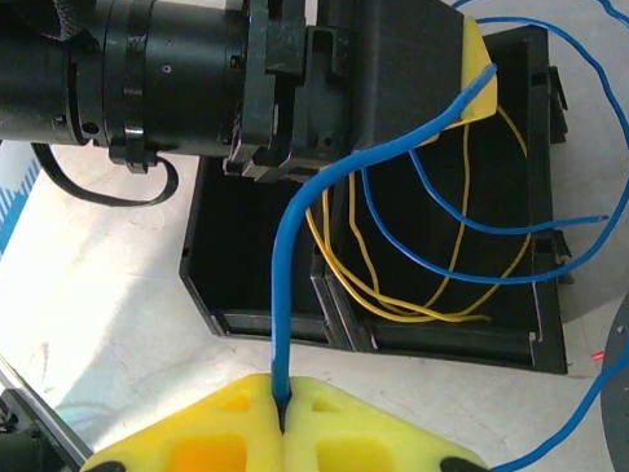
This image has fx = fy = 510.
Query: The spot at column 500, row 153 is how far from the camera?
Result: 34.7 centimetres
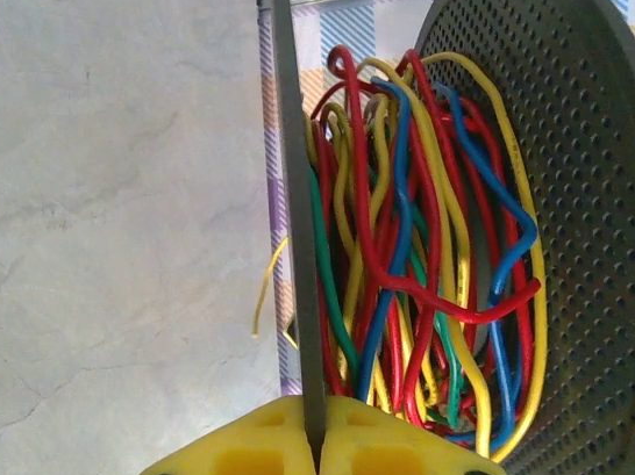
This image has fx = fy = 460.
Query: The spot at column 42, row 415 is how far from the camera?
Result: 29.5 centimetres
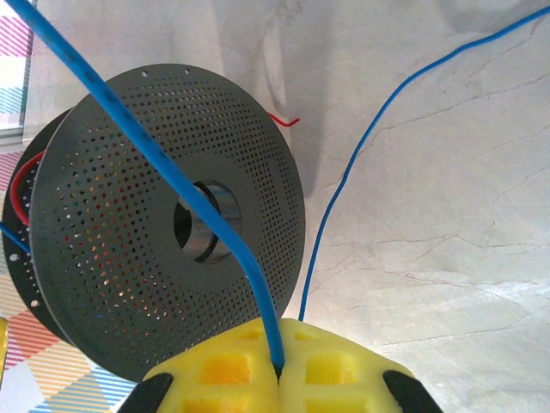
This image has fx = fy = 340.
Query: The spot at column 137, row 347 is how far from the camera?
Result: 17.0 centimetres
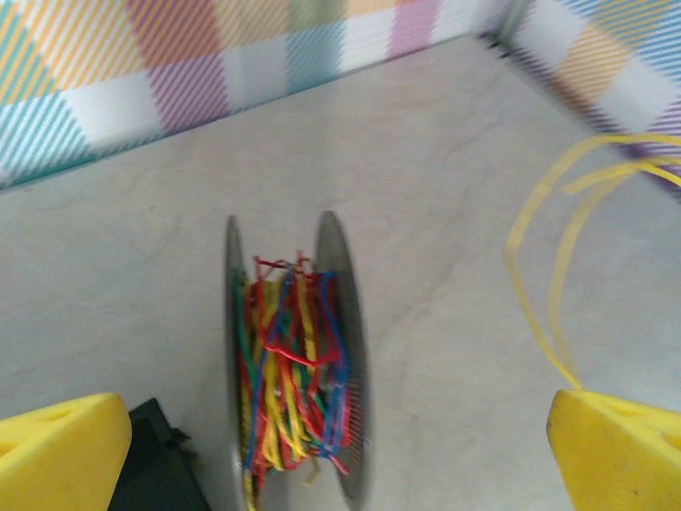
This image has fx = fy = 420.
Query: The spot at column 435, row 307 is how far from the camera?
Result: 43.6 centimetres
